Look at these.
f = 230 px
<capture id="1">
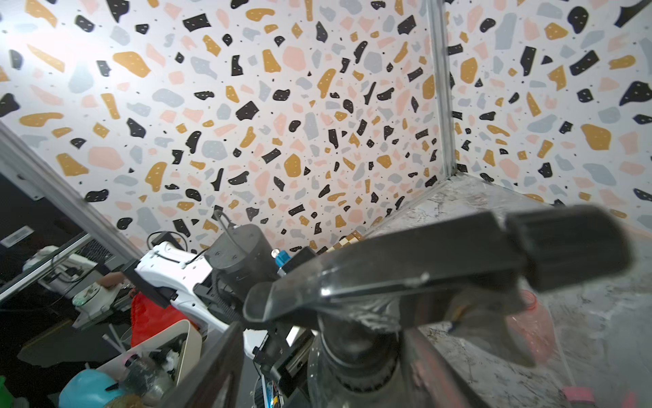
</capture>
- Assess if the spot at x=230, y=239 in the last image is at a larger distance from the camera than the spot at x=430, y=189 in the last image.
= No.
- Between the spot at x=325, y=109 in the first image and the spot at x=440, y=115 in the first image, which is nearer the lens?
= spot at x=325, y=109 in the first image
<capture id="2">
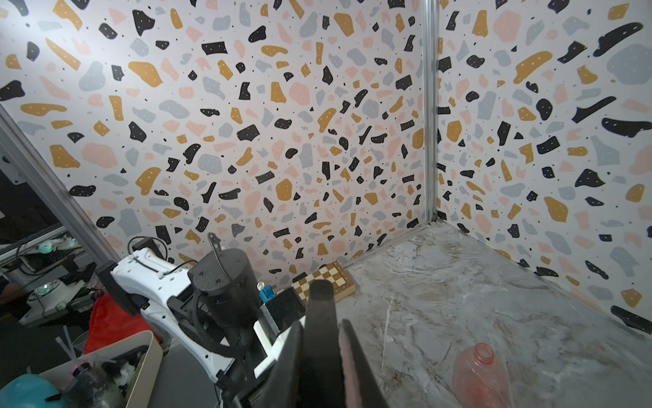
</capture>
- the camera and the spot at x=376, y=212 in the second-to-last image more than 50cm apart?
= Yes.
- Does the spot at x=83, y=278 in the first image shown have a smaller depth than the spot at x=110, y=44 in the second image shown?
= No.
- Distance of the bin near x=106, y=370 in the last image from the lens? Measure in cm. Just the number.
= 60
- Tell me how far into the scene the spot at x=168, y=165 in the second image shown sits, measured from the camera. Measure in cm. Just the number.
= 58
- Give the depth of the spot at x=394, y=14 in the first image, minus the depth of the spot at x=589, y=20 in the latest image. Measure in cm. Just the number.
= 22
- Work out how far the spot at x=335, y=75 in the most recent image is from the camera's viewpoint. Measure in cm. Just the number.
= 65
